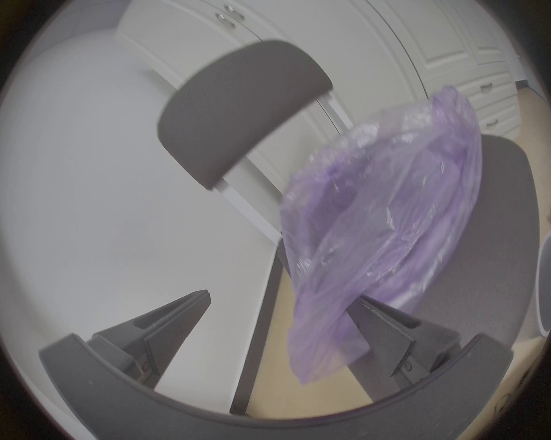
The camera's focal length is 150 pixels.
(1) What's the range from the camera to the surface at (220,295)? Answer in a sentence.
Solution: The range from the camera to the surface at (220,295) is 56.7 centimetres.
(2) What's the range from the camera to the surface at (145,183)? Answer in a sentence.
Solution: The range from the camera to the surface at (145,183) is 45.4 centimetres.
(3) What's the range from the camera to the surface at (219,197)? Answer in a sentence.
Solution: The range from the camera to the surface at (219,197) is 72.3 centimetres.
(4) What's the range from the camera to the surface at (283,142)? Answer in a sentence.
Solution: The range from the camera to the surface at (283,142) is 59.4 centimetres.
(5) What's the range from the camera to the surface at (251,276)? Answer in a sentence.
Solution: The range from the camera to the surface at (251,276) is 72.1 centimetres.
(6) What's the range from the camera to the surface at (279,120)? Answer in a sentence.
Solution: The range from the camera to the surface at (279,120) is 26.0 centimetres.
